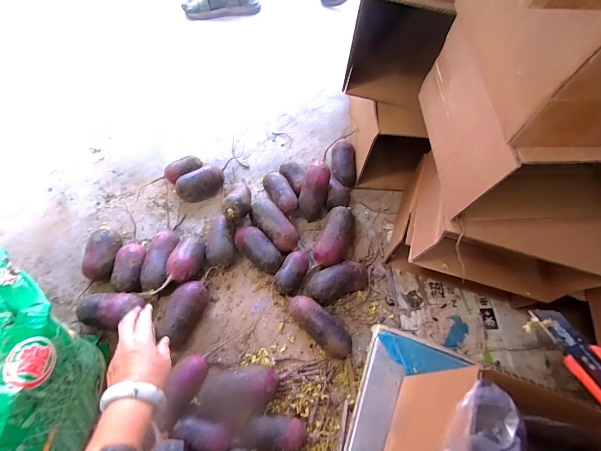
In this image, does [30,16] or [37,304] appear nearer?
[37,304]

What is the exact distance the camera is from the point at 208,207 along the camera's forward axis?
0.758m

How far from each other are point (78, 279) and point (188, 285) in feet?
0.891

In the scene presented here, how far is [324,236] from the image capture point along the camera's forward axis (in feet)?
2.192

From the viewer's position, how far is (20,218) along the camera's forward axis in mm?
702

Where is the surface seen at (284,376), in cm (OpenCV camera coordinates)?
(-2.9, 27.8, 56.4)

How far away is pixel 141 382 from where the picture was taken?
359 millimetres

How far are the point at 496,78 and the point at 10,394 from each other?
679mm

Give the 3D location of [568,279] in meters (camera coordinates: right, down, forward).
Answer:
(0.431, 0.087, 0.505)

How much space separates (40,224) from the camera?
69.9 centimetres

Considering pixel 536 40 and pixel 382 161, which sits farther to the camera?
pixel 382 161

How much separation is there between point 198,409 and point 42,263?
47.9cm

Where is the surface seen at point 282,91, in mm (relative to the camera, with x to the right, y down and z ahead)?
(-59, -435, 1016)

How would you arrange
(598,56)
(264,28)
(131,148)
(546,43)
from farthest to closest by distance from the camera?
(264,28)
(131,148)
(546,43)
(598,56)

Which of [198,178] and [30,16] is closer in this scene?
[198,178]

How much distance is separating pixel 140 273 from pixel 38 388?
0.251m

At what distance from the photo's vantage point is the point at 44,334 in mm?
412

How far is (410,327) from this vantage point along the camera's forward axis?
0.626 metres

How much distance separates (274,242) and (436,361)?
0.372 meters

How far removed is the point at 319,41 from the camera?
111.1 centimetres

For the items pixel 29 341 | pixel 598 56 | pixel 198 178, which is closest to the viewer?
pixel 598 56

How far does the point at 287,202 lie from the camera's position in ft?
2.323

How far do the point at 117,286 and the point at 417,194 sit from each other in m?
0.625
